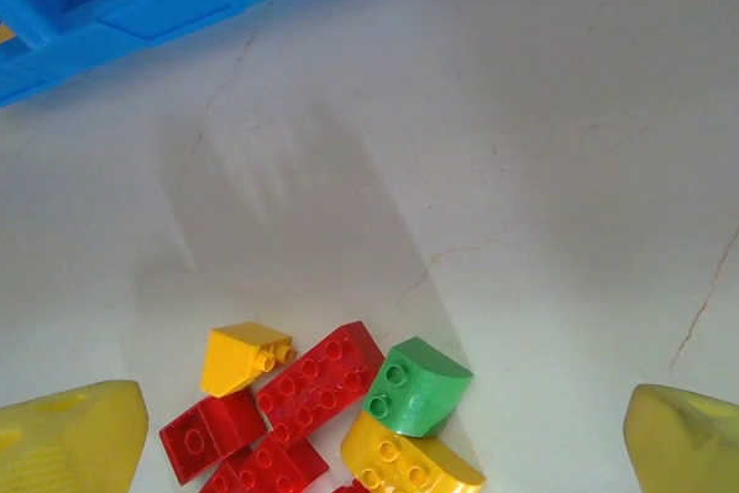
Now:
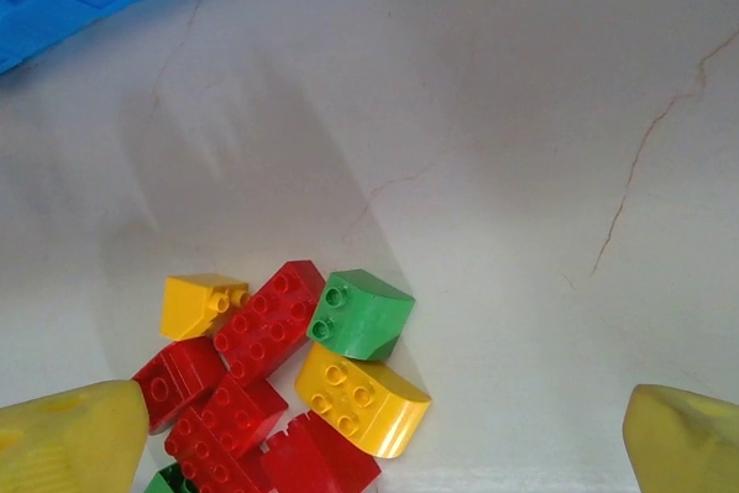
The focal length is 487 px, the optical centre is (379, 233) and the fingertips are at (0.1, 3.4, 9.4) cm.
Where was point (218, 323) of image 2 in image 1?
[261, 380]
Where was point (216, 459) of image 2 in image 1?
out of view
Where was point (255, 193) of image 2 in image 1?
[303, 244]
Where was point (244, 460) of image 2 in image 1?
out of view
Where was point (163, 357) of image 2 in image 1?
[200, 409]
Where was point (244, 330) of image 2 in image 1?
[290, 393]
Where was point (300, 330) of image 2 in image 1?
[353, 400]
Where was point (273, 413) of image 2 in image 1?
[315, 478]
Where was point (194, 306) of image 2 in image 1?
[239, 364]
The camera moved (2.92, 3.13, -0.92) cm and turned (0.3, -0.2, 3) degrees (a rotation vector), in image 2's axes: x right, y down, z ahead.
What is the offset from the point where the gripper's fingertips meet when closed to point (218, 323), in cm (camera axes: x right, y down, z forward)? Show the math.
Match in image 1: (261, 380)
Lens distortion: small
Without the rotation = (261, 380) rotated by (-0.3, 0.2, -3) degrees = (271, 389)
Parallax in y = 389 − 323 = 66 px
Pixels from centre = 389 − 233 = 156 px
Depth = (focal length × move down − pixels from centre × move ahead) ÷ parallax = (487 × 3.13 − 156 × (-0.92)) ÷ 66 = (1524.31 − (-143.52)) ÷ 66 = 1667.83 ÷ 66 = 25.3 cm
Right of the camera = (x − centre x) × depth ÷ focal length = (218 − 379) × 25.3 ÷ 487 = -8.4 cm
Down from the camera = (y − centre y) × depth ÷ focal length = (323 − 233) × 25.3 ÷ 487 = 4.7 cm
Offset = (right, down, depth) − fingertips = (-8.4, 4.7, 25.3) − (0.1, 3.4, 9.4) = (-8.5, 1.3, 15.9) cm
Is that point where the fingertips would close? no
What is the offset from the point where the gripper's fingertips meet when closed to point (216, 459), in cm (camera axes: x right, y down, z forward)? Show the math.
Match in image 1: out of view, so can't triangulate
Depth by eye ≈ 24.7 cm
Right of the camera = (x − centre x) × depth ÷ focal length = (216 − 379) × 24.7 ÷ 487 = -8.3 cm
Down from the camera = (y − centre y) × depth ÷ focal length = (459 − 233) × 24.7 ÷ 487 = 11.5 cm
Offset = (right, down, depth) − fingertips = (-8.3, 11.5, 24.7) − (0.1, 3.4, 9.4) = (-8.4, 8.1, 15.3) cm
Is that point where the fingertips would close? no
